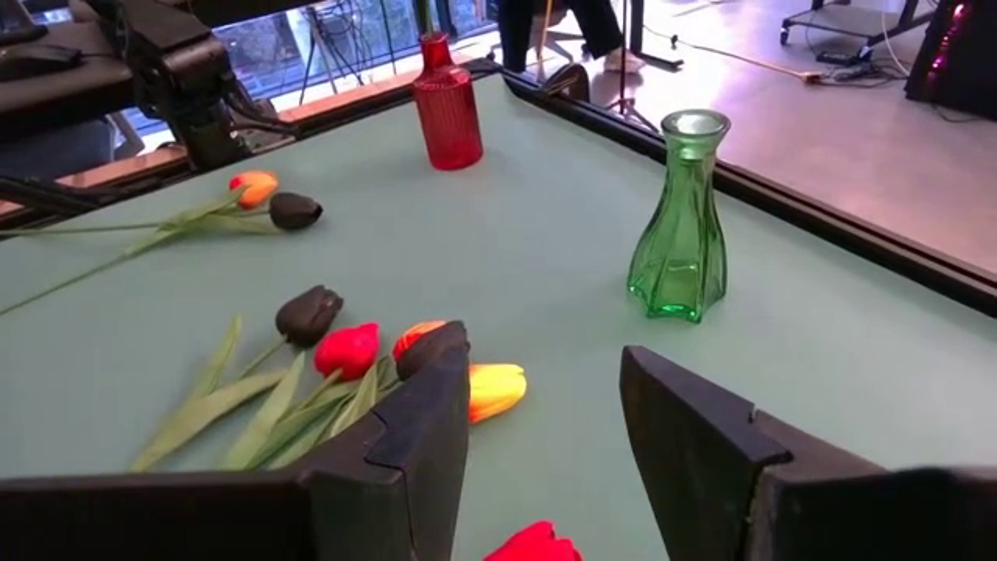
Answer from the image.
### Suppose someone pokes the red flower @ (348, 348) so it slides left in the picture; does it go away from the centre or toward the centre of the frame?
away from the centre

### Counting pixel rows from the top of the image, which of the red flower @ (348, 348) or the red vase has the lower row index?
the red vase

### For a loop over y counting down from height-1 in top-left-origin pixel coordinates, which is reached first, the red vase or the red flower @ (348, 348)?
the red flower

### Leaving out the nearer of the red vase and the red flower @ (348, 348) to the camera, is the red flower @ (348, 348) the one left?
no

